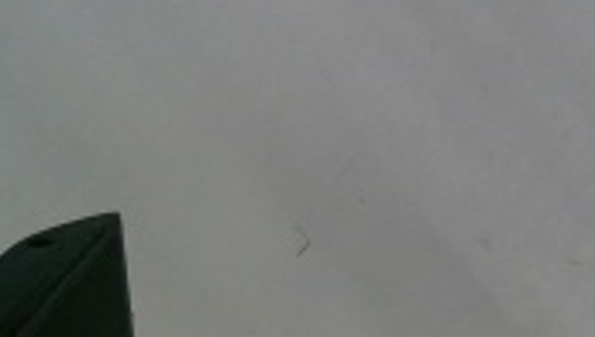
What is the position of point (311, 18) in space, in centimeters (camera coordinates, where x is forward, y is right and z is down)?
(21.8, 0.5, -4.3)

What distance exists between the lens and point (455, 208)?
0.707 feet

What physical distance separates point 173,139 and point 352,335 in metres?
0.077

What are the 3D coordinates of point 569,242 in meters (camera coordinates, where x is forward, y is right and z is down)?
(0.214, 0.081, 0.022)

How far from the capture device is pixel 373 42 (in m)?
0.217

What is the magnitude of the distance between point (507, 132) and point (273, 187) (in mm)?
70

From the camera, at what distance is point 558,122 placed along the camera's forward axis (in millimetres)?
214

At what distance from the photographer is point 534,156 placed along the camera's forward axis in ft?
0.704

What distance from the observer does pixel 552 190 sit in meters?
0.214

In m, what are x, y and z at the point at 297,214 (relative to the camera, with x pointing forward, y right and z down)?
(0.218, 0.001, 0.014)

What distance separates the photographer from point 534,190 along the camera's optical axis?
0.704 feet

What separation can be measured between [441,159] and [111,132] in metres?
0.095

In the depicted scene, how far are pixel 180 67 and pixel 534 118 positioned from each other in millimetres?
103

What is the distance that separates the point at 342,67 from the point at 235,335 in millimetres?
84

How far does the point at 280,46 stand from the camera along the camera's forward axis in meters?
0.218

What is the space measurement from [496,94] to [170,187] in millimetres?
98

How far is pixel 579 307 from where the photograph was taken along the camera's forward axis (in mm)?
214

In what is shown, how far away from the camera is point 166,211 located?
0.220 m
